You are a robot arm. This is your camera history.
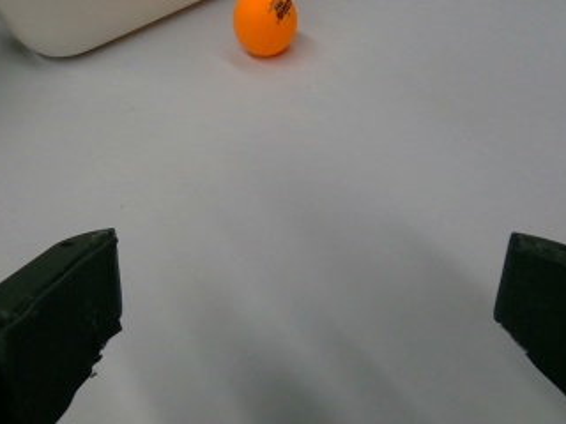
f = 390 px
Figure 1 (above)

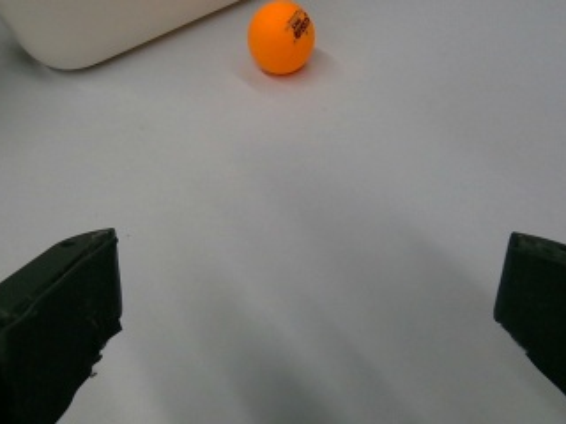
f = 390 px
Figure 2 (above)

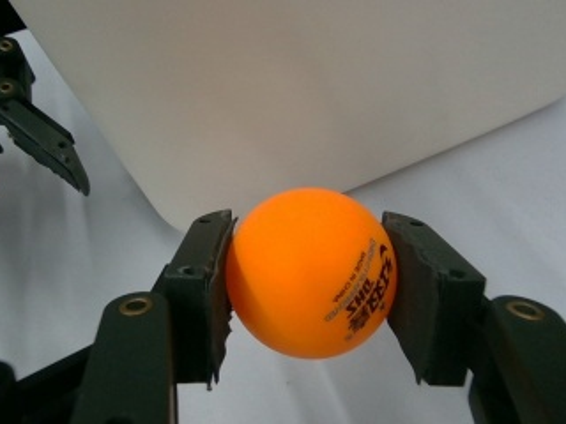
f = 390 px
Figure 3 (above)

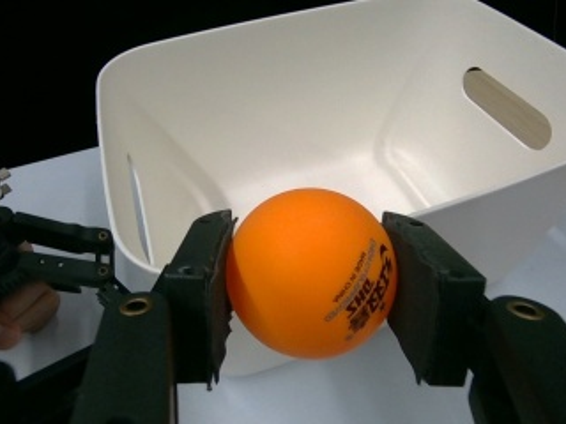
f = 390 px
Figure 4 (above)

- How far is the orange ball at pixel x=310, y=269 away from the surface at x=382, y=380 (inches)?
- 8.6in
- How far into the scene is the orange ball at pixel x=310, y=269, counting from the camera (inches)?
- 2.7in
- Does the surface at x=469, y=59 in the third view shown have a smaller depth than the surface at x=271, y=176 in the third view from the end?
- yes
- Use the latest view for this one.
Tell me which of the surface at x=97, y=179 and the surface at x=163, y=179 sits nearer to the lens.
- the surface at x=163, y=179
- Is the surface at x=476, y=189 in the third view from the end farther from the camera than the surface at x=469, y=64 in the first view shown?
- no
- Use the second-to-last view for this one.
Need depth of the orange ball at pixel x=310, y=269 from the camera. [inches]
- 2.6in
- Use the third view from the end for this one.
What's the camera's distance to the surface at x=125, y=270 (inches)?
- 6.5in
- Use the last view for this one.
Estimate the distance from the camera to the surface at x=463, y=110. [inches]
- 11.8in
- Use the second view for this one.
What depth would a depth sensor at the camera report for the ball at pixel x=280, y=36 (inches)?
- 8.5in
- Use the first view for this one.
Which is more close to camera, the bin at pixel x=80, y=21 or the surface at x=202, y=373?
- the surface at x=202, y=373
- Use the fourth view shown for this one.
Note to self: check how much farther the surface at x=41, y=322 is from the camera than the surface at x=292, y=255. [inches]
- 7.6in
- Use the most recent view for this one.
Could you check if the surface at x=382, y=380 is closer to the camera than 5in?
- no
